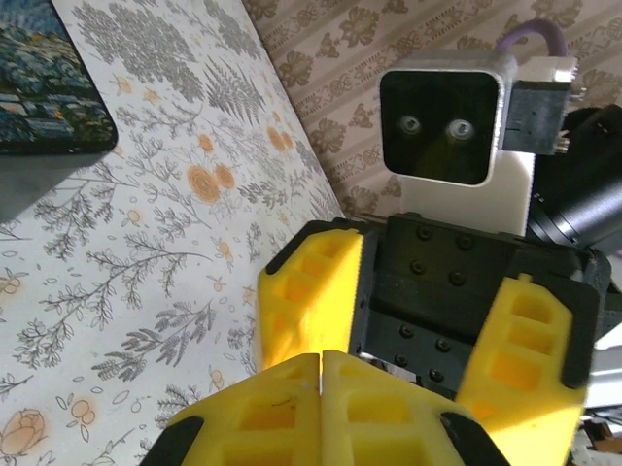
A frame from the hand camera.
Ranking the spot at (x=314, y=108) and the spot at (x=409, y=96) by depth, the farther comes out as the spot at (x=314, y=108).
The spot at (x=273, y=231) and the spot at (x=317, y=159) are 273 mm apart.
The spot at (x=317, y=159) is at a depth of 677 mm.
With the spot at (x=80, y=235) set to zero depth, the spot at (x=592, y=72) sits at 335 mm.
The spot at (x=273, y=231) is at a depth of 442 mm.
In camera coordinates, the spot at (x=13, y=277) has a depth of 192 mm.
